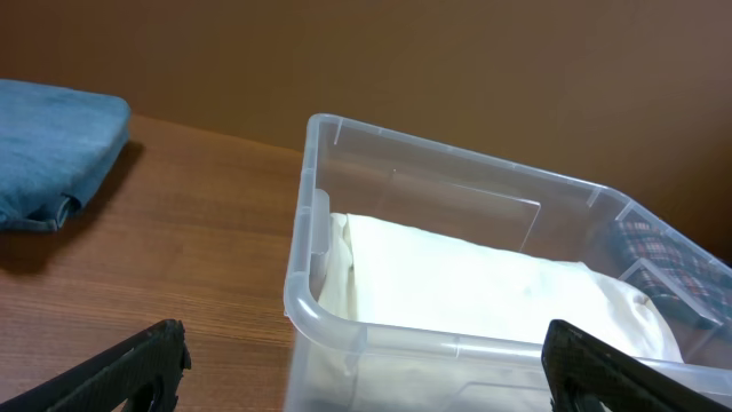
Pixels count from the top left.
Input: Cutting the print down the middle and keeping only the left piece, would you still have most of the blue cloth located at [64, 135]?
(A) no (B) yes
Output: (B) yes
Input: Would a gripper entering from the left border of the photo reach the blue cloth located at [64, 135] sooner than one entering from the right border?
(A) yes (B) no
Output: (A) yes
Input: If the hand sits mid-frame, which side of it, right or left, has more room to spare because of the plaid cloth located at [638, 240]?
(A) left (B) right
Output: (A) left
